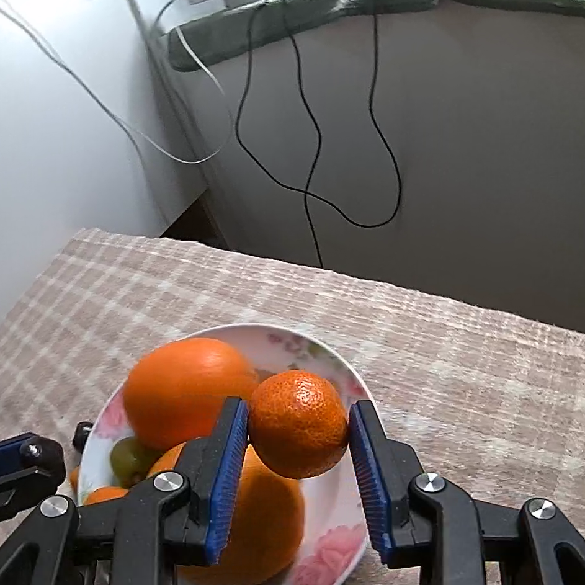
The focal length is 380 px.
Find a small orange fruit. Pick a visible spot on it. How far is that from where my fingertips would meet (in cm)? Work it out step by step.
Where the fingertips would meet: pixel (297, 418), depth ≈ 12.9 cm
Small orange fruit: pixel (296, 424), depth ≈ 11.6 cm
Forward = object depth - fingertip depth = 11.6 - 12.9 = -1.3 cm
Right of the fingertips ≈ 0.0 cm
Down from the fingertips ≈ -0.2 cm
Total distance = √(forward² + right² + down²) = √((-1.3)² + 0.0² + (-0.2)²) = 1.3 cm
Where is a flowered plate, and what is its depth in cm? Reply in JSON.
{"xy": [334, 541], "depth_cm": 14.9}
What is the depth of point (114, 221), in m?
0.559
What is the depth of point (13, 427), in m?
0.273
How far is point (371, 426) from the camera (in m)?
0.104
